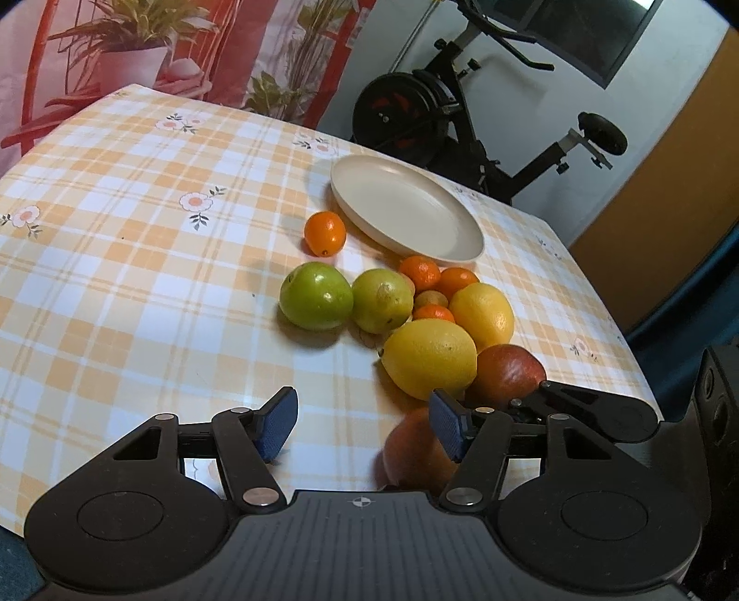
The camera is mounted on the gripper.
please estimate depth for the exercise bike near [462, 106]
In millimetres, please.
1140 mm

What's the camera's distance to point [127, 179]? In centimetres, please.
25.1 cm

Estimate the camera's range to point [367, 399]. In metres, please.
0.221 m

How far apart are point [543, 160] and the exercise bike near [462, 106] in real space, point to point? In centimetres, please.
38.7 cm

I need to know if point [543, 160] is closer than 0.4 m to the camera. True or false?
false

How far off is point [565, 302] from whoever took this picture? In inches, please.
17.6 in

